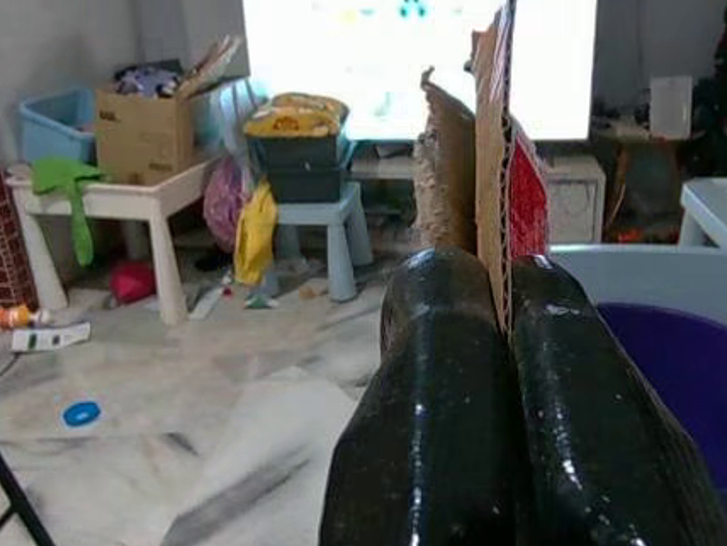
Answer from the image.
**Question:** Identify the one closer to the camera: pixel (192, 545) or pixel (566, 354).
[1] pixel (192, 545)
[2] pixel (566, 354)
**Answer:** [2]

**Question:** Check whether the distance from the camera to pixel (705, 237) is below 2.7 ft.
[1] Yes
[2] No
**Answer:** [2]

**Question:** I need the actual distance from pixel (705, 237) to pixel (566, 354), not the on-screen one.
[1] 8.8 ft
[2] 4.9 ft
[3] 2.7 ft
**Answer:** [2]

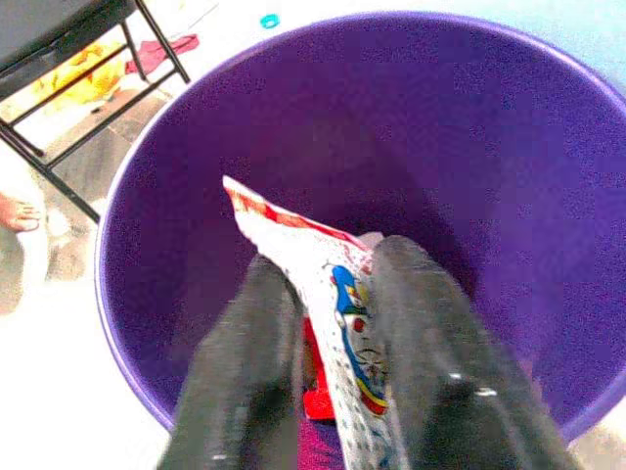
**Question:** Identify the one closer to the camera: pixel (526, 58) or pixel (408, 281).
[1] pixel (408, 281)
[2] pixel (526, 58)
**Answer:** [1]

**Question:** Check whether the distance from the camera to pixel (428, 19) is below 2 ft.
[1] Yes
[2] No
**Answer:** [1]

**Question:** I need the actual distance from pixel (428, 19) to pixel (139, 320), not the on-screen one.
[1] 0.5 ft
[2] 0.8 ft
[3] 1.2 ft
[4] 0.4 ft
**Answer:** [2]

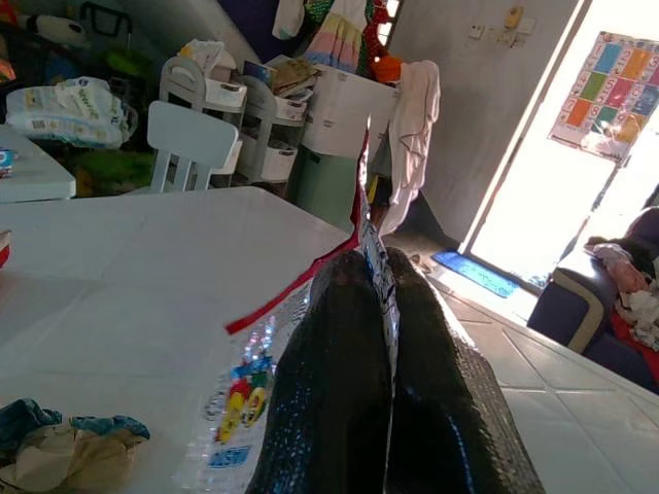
**Question:** Identify the one closer to the camera: pixel (395, 352) or pixel (122, 261).
[1] pixel (395, 352)
[2] pixel (122, 261)
**Answer:** [1]

**Question:** Check whether the distance from the camera to pixel (135, 218) is below 0.8 ft.
[1] Yes
[2] No
**Answer:** [2]

**Question:** I need the actual distance from pixel (313, 306) to pixel (499, 339), not the on-screen one.
[1] 1.1 ft
[2] 1.7 ft
**Answer:** [2]

